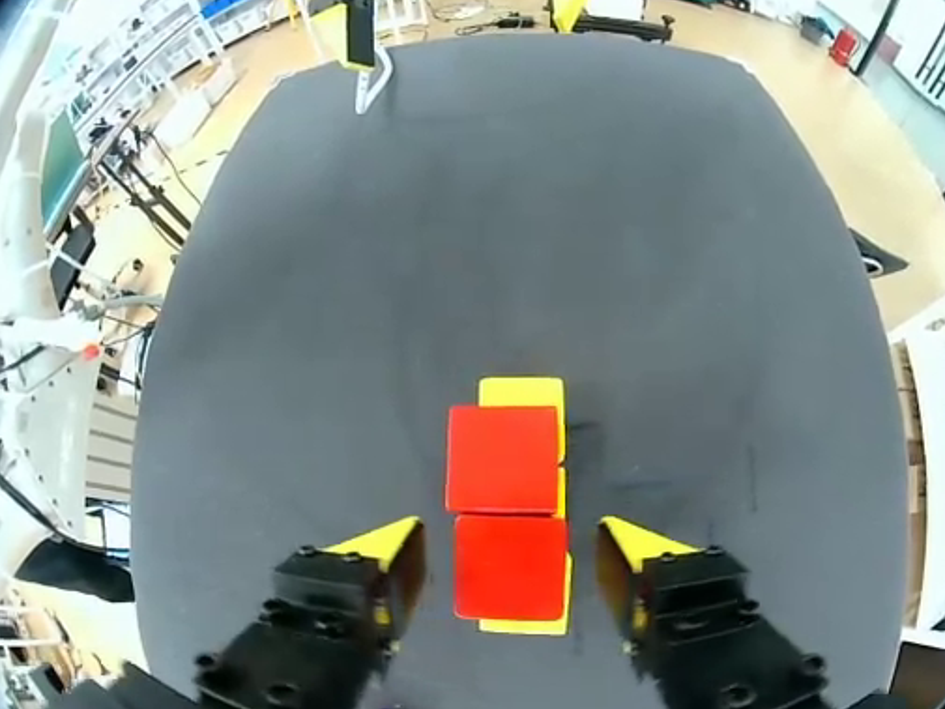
Query: depth of the top red cube located at column 502, row 449
Result: 0.107 m.
Query: I'm wondering whether the top red cube located at column 502, row 449 is less wide than 0.052 m. Answer yes or no.
Result: Yes.
